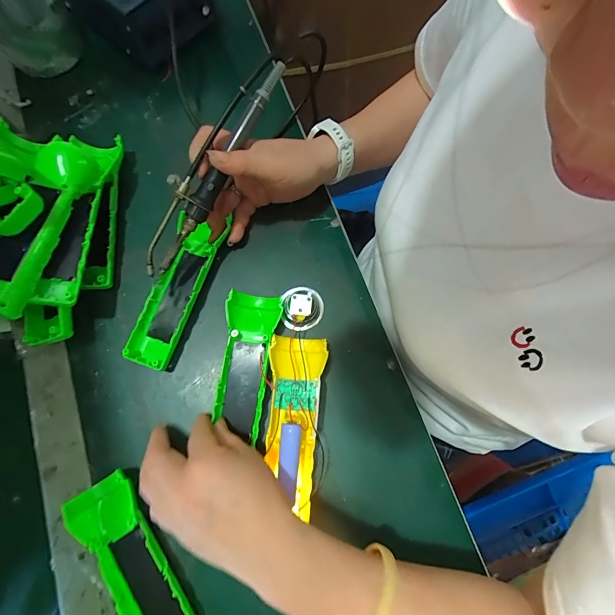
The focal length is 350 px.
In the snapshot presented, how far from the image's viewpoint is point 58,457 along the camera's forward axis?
1.015ft

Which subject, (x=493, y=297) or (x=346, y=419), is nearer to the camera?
(x=493, y=297)

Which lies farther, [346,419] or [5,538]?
[5,538]

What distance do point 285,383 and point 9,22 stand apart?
51.3 centimetres

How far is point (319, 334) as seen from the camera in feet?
1.135

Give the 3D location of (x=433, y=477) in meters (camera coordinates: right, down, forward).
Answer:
(0.114, 0.155, 0.316)

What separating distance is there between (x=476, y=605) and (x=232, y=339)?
260mm

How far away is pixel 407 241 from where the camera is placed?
0.871ft

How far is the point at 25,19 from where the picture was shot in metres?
0.411

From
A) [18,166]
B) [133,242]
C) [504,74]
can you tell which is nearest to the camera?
[504,74]

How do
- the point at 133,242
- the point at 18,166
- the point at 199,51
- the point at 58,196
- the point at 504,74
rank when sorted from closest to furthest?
the point at 504,74, the point at 18,166, the point at 58,196, the point at 133,242, the point at 199,51

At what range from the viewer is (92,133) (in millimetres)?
395

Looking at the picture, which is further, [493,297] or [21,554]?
[21,554]

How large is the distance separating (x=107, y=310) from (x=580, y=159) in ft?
1.226

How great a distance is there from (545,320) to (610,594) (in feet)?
0.443

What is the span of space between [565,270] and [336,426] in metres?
0.219

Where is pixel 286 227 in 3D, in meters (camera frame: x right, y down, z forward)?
(-0.022, -0.086, 0.374)

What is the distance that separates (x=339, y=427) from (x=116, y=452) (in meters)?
0.204

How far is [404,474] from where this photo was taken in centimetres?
31.5

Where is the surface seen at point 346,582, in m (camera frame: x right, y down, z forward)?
(0.024, 0.169, 0.214)

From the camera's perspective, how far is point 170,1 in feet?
1.235

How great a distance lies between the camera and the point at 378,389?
33.3 cm

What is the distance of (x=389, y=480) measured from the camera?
1.030ft
